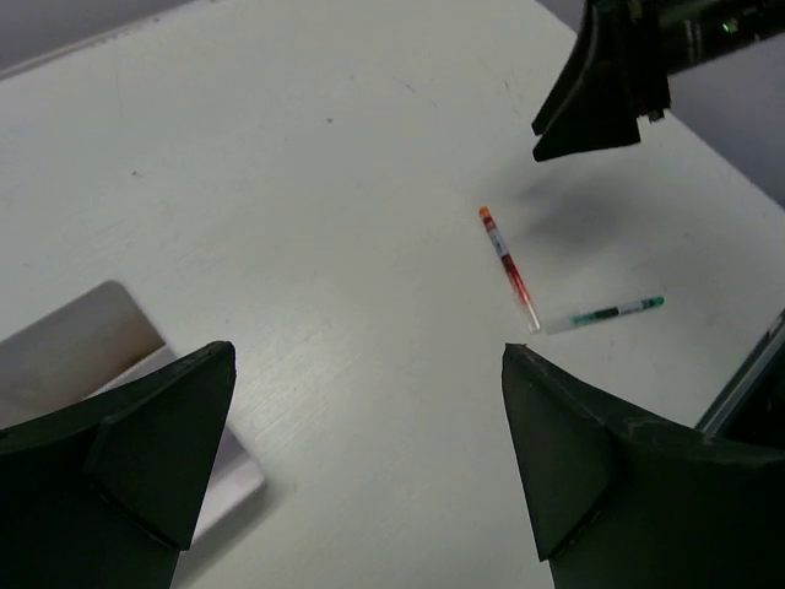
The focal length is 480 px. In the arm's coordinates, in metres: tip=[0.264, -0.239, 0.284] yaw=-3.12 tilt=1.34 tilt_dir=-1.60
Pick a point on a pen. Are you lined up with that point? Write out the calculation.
Pen: at (499, 246)
Spot straight below the gripper: (312, 461)
Offset right in the image ≈ 0.176 m
Offset up in the image ≈ 0.215 m
Image right, in the arm's axes = (cos(yaw), sin(yaw)) = (cos(-3.12), sin(-3.12)) = (-1.000, -0.022)
Image up, in the arm's axes = (-sin(yaw), cos(yaw)) = (0.022, -1.000)
Move = offset right · image right + offset up · image up = 0.176 · (-1.000, -0.022) + 0.215 · (0.022, -1.000) = (-0.171, -0.219) m
New position = tip + move = (0.264, -0.239) + (-0.171, -0.219) = (0.093, -0.458) m
Length of the move = √((-0.171)² + (-0.219)²) = 0.278 m
Lined up (within 0.02 m)? 0.278 ≥ 0.02, so no
